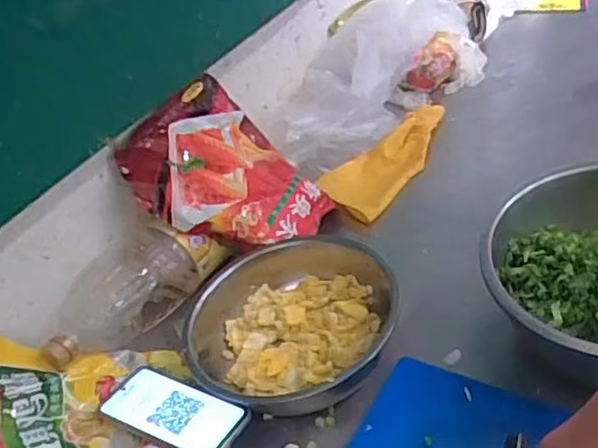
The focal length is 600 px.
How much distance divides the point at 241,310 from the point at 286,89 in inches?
19.22

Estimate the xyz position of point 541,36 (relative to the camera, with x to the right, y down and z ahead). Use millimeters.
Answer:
(534, -415, 1277)

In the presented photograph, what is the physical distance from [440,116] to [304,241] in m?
0.439

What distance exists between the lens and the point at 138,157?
2.784 feet

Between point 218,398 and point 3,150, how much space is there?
0.338m

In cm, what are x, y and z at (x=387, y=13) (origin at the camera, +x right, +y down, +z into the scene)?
(18.1, -42.0, 121.5)

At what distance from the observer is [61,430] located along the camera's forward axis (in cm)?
72.0

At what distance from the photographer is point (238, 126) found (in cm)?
94.6

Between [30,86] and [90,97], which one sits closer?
[30,86]

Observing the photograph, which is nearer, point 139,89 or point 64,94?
point 64,94

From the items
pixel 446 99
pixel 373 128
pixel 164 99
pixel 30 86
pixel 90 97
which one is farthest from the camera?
pixel 446 99

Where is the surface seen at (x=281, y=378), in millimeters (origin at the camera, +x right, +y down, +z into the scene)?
(-18, 189, 749)

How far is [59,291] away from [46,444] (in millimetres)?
192

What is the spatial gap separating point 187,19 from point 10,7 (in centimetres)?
26.0

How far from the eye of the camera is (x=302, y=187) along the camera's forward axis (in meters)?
0.922

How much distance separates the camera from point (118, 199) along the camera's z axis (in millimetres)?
871

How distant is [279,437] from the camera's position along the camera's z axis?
2.295 feet

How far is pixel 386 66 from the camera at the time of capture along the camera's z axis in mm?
1164

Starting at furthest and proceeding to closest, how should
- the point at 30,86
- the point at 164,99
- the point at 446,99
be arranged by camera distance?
the point at 446,99 > the point at 164,99 > the point at 30,86

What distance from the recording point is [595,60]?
3.816 ft

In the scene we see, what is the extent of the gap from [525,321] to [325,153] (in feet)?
1.705

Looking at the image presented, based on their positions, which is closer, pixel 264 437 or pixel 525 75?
pixel 264 437

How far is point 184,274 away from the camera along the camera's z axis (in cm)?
93.2
